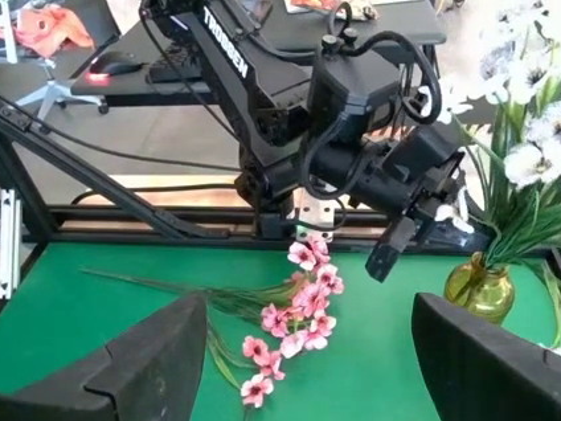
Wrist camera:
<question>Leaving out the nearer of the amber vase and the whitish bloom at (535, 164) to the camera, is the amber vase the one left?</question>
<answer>yes</answer>
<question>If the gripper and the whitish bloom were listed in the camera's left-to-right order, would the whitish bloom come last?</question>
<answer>yes</answer>
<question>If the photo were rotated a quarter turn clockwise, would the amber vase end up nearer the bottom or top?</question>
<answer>bottom</answer>
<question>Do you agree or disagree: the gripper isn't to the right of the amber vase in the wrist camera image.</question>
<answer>agree</answer>
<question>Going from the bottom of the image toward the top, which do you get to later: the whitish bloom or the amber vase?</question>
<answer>the whitish bloom</answer>
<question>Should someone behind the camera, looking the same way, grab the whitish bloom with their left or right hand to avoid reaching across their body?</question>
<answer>right</answer>
